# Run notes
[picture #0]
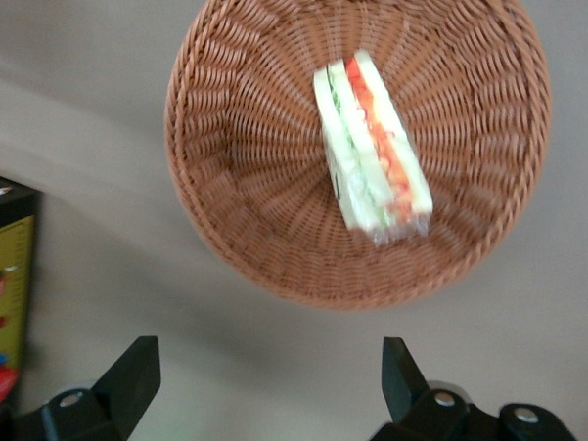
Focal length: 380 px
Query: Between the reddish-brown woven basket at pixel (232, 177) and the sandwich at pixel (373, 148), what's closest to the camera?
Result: sandwich
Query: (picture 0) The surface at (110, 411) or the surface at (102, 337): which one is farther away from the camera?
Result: surface at (102, 337)
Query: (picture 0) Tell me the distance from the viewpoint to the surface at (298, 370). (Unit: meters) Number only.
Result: 0.441
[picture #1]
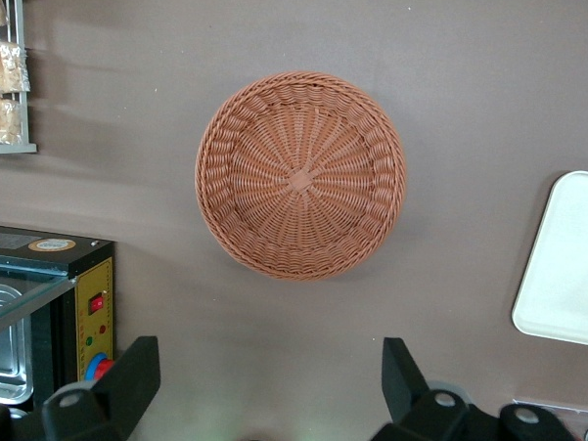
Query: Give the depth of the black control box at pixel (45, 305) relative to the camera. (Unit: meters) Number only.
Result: 0.516
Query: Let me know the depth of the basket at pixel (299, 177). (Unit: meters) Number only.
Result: 0.571
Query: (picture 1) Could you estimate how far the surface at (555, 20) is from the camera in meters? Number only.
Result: 0.502
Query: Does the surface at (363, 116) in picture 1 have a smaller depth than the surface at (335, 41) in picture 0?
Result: No
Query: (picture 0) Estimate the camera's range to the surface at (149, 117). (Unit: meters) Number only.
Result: 0.361
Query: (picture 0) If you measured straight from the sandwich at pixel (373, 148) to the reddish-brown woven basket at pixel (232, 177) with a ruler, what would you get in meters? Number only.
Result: 0.151
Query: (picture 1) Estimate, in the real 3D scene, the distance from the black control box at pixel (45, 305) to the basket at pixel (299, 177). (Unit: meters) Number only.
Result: 0.392
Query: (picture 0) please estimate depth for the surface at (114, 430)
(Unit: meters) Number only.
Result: 0.087
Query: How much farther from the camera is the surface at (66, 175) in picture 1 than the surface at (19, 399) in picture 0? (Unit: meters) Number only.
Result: 0.110
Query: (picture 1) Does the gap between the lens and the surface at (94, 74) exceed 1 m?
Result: No
